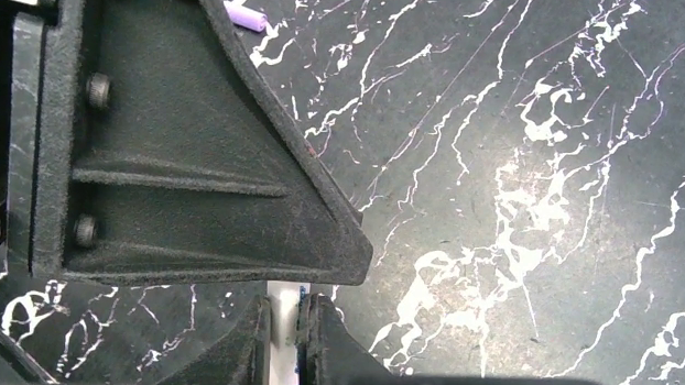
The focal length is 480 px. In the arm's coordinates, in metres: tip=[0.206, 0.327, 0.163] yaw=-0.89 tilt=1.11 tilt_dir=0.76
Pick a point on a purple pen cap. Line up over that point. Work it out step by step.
Purple pen cap: pixel (246, 17)
Where the gripper would land: (290, 305)
Offset right in the image ≈ -0.057 m
Offset up in the image ≈ 0.215 m
Image right, in the arm's axes = (cos(yaw), sin(yaw)) = (cos(-0.89), sin(-0.89)) = (0.629, -0.777)
Image up, in the arm's axes = (-sin(yaw), cos(yaw)) = (0.777, 0.629)
Move = offset right × image right + offset up × image up = -0.057 × (0.629, -0.777) + 0.215 × (0.777, 0.629) = (0.131, 0.180) m
Target = tip + move = (0.206, 0.327) + (0.131, 0.180) = (0.337, 0.507) m
Distance to move = √(0.131² + 0.180²) = 0.223 m
Already lined up (within 0.02 m)? 0.223 ≥ 0.02, so no
